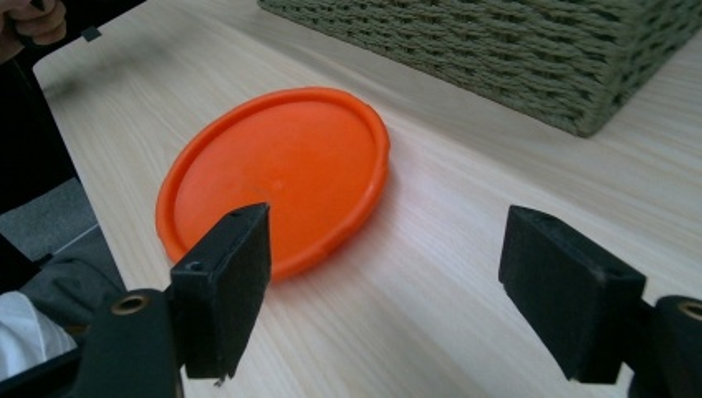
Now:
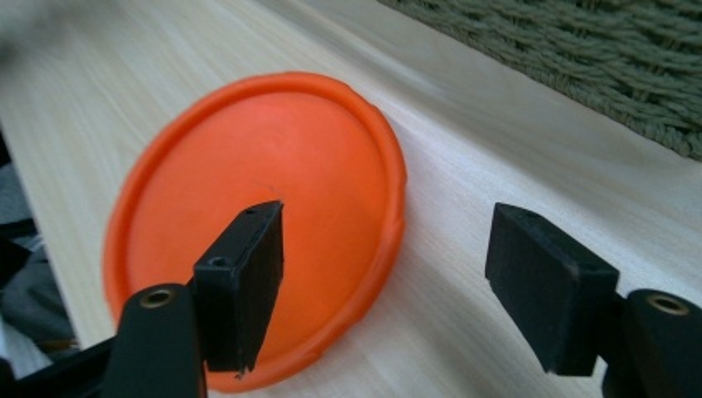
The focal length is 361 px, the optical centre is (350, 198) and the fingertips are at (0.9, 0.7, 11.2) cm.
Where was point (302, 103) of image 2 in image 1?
[310, 110]
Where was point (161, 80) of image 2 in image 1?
[201, 102]
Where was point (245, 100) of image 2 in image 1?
[264, 110]
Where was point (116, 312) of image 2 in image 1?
[170, 260]
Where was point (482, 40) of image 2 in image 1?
[444, 70]
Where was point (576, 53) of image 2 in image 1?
[501, 71]
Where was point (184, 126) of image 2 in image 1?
[215, 132]
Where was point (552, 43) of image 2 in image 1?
[486, 66]
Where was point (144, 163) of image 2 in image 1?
[183, 160]
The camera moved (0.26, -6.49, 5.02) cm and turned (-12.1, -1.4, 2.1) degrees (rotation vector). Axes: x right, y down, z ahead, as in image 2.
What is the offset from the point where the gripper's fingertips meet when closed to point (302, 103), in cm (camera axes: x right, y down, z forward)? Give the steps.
Same point in image 1: (310, 110)
Lens distortion: small
Corrected for the turn = (310, 110) rotated by (12.1, 1.4, -2.1) degrees = (311, 25)
Parallax in y = 25 - 103 = -78 px
Pixels from centre = 25 - 198 = -173 px
Depth = (focal length * move down - pixels from centre * move ahead) / parallax = (361 * (-6.49) - (-173) * 5.02) / (-78) = (-2342.89 - (-868.46)) / (-78) = -1474.43 / (-78) = 18.9 cm
Right of the camera = (x - centre x) * depth / focal length = (302 - 350) * 18.9 / 361 = -2.5 cm
Down from the camera = (y - centre y) * depth / focal length = (103 - 198) * 18.9 / 361 = -5.0 cm
From the fingertips = (right, down, depth) - fingertips = (-2.5, -5.0, 18.9) - (0.9, 0.7, 11.2) = (-3.4, -5.7, 7.7) cm
Would closing now pinch that exact spot? no
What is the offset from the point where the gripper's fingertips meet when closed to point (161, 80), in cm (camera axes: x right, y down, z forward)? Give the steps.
Same point in image 1: (201, 102)
Lens distortion: small
Corrected for the turn = (201, 102) rotated by (12.1, 1.4, -2.1) degrees = (194, 22)
Parallax in y = 22 - 80 = -58 px
Pixels from centre = 22 - 198 = -176 px
Depth = (focal length * move down - pixels from centre * move ahead) / parallax = (361 * (-6.49) - (-176) * 5.02) / (-58) = (-2342.89 - (-883.52)) / (-58) = -1459.37 / (-58) = 25.2 cm
Right of the camera = (x - centre x) * depth / focal length = (161 - 350) * 25.2 / 361 = -13.2 cm
Down from the camera = (y - centre y) * depth / focal length = (80 - 198) * 25.2 / 361 = -8.2 cm
From the fingertips = (right, down, depth) - fingertips = (-13.2, -8.2, 25.2) - (0.9, 0.7, 11.2) = (-14.1, -8.9, 14.0) cm
Would closing now pinch that exact spot? no
